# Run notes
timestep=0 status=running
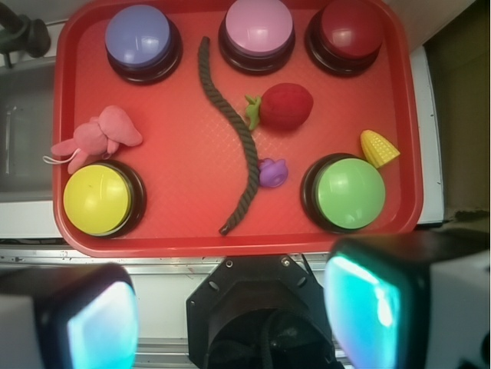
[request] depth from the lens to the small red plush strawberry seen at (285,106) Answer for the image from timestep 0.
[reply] It's roughly 24.4 cm from the lens.
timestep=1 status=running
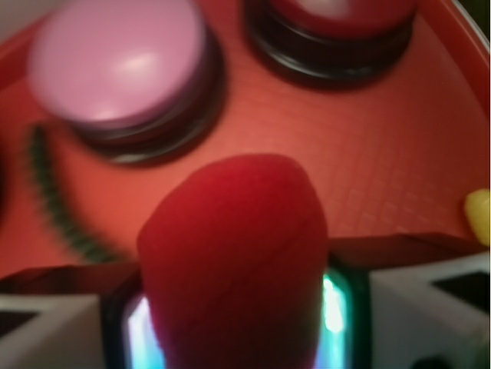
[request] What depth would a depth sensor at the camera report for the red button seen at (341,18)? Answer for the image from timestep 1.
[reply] That's 9.6 cm.
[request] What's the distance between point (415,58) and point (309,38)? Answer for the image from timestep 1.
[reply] approx 7.2 cm
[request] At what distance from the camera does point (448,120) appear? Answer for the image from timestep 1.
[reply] I'd say 12.0 cm.
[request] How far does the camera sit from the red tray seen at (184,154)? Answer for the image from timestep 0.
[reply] Depth: 28.5 cm.
